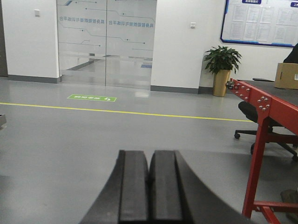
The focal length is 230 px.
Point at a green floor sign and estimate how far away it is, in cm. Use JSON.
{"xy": [91, 98], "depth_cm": 380.9}
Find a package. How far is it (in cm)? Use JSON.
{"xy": [287, 76], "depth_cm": 142.6}
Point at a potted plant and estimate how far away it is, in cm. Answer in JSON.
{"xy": [222, 63], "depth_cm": 435.3}
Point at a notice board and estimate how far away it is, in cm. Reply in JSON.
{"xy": [260, 21], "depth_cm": 447.1}
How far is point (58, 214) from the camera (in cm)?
134.9
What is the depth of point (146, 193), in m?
0.086
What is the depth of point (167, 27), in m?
4.375
